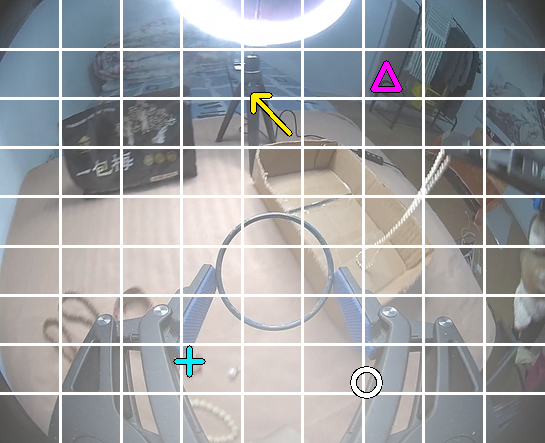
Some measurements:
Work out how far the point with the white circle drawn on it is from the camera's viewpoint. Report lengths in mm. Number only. 169
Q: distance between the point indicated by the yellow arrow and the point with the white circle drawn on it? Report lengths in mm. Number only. 428
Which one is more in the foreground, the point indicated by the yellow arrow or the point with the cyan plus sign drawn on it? point with the cyan plus sign drawn on it
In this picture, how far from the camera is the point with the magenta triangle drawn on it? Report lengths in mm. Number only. 1641
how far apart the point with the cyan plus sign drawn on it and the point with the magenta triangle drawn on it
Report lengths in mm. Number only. 2545
